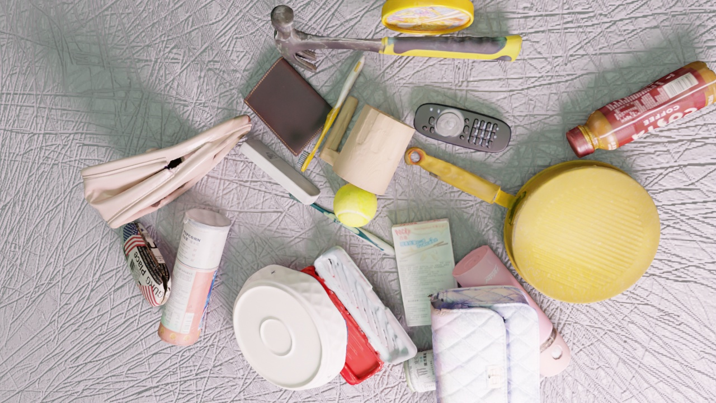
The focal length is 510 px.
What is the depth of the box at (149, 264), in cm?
83.4
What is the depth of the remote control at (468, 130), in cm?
72.4
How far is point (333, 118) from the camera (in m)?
0.741
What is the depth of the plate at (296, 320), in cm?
79.1
